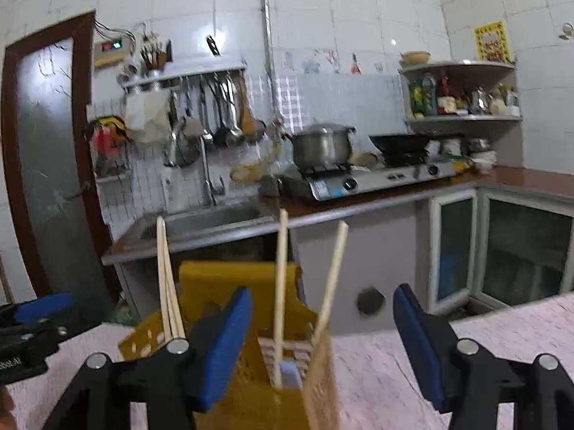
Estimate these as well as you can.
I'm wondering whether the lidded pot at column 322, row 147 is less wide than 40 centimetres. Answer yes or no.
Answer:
Yes
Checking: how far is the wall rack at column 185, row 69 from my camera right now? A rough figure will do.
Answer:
111 centimetres
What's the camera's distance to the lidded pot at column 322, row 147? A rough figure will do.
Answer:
112 centimetres
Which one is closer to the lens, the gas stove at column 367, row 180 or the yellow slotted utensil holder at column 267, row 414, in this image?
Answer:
The yellow slotted utensil holder
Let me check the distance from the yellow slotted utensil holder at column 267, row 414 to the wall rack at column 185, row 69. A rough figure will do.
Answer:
135 centimetres
